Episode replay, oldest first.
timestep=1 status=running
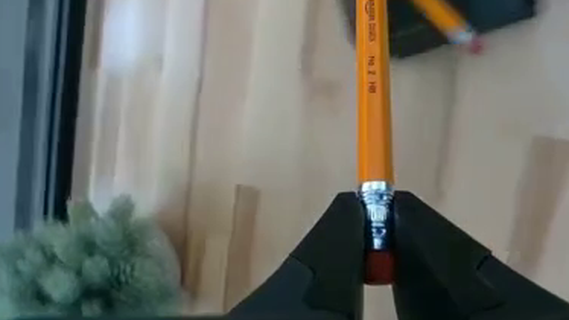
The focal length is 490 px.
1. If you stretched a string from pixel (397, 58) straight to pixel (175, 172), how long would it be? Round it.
roughly 22 cm
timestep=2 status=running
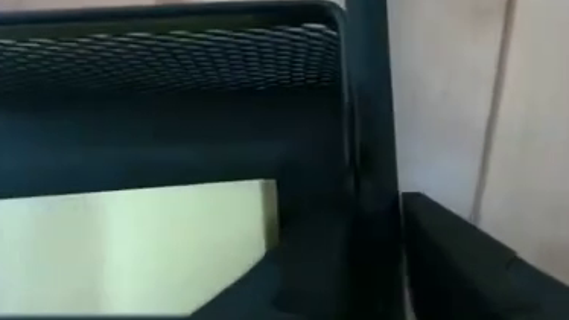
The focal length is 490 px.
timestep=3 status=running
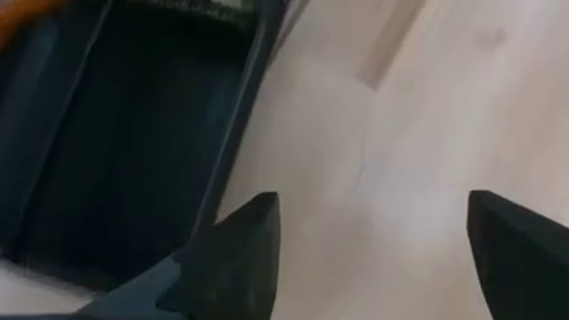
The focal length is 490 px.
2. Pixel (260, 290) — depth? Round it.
roughly 9 cm
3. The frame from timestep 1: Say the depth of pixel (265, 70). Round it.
roughly 40 cm
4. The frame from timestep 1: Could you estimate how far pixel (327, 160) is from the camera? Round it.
roughly 39 cm
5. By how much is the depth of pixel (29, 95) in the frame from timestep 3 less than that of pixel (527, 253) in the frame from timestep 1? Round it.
12 cm
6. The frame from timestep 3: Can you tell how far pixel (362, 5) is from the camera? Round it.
roughly 21 cm
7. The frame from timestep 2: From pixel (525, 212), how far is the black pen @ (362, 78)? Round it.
roughly 5 cm
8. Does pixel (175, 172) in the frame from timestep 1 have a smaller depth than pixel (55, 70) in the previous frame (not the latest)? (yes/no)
no
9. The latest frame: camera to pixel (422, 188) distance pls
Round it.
roughly 20 cm
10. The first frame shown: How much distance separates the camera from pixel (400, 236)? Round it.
roughly 8 cm
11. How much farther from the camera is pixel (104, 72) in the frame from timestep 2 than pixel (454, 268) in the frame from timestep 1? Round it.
4 cm
